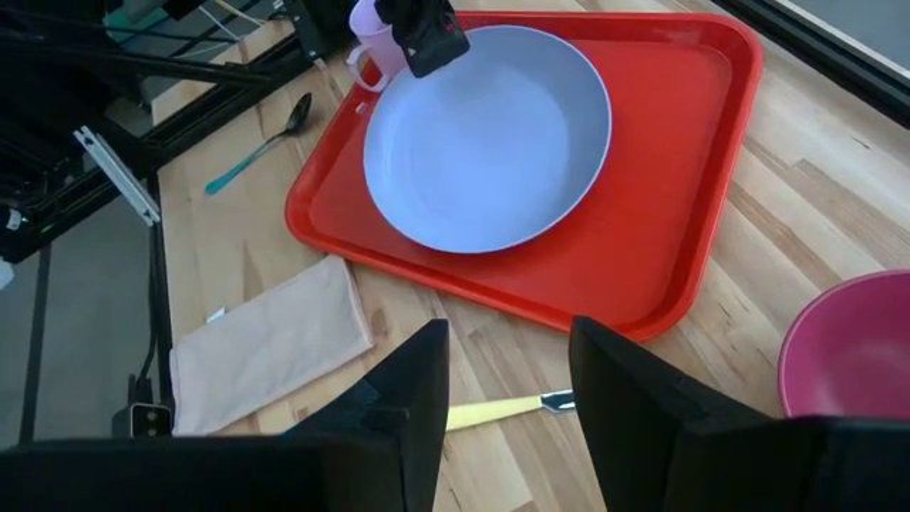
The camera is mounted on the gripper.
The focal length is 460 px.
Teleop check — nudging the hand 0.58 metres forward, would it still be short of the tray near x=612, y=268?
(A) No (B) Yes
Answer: A
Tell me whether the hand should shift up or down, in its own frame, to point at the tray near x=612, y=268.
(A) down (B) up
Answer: A
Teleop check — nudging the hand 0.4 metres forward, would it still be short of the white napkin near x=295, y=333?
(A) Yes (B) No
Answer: B
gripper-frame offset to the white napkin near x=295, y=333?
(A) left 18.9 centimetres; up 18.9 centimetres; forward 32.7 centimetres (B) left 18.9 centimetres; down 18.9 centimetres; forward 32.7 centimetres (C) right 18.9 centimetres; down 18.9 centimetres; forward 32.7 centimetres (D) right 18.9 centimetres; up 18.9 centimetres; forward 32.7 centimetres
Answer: B
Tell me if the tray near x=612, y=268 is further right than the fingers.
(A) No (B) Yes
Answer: B
